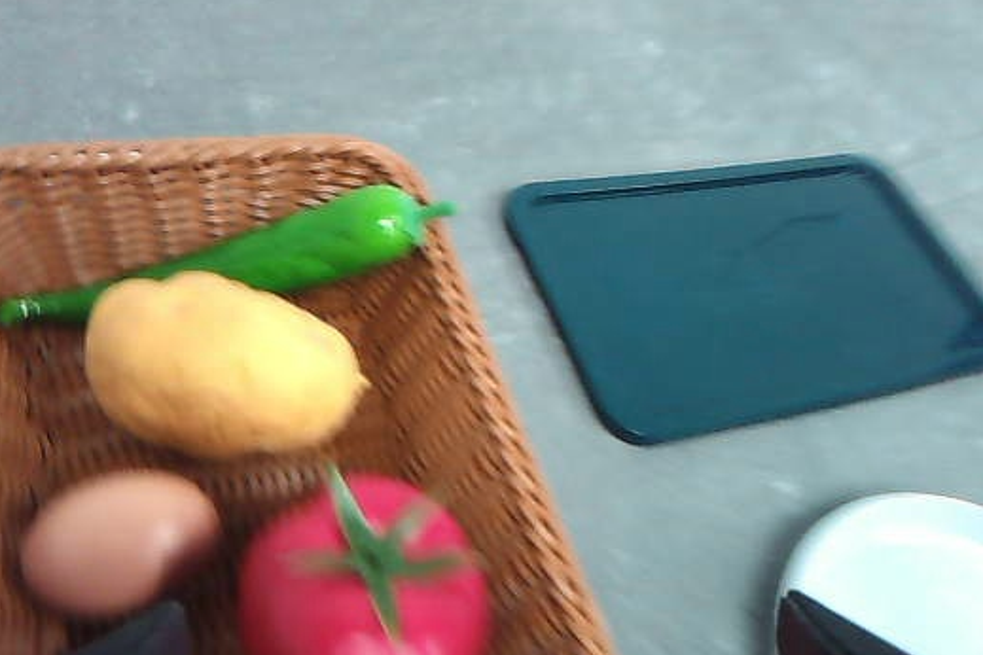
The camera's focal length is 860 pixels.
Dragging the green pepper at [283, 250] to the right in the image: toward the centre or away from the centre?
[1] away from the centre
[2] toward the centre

2

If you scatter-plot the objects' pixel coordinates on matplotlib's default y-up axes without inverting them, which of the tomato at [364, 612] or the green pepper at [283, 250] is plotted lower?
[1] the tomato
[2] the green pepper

2

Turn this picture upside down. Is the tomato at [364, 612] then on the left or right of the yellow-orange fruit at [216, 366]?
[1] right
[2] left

2

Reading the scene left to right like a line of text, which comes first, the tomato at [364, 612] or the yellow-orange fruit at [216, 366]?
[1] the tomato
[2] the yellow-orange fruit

2

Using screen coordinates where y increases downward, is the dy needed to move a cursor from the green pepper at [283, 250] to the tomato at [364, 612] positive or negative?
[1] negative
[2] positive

2

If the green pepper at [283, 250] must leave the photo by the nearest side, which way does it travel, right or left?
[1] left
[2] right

1

